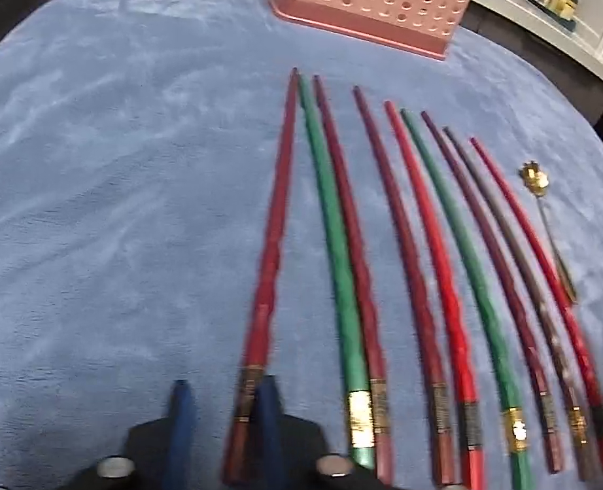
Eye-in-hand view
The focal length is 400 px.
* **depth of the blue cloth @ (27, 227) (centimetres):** 13.6
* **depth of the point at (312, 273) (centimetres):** 16.2
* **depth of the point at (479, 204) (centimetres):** 22.5
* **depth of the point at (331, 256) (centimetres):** 16.9
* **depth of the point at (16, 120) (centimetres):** 17.2
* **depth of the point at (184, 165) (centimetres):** 17.8
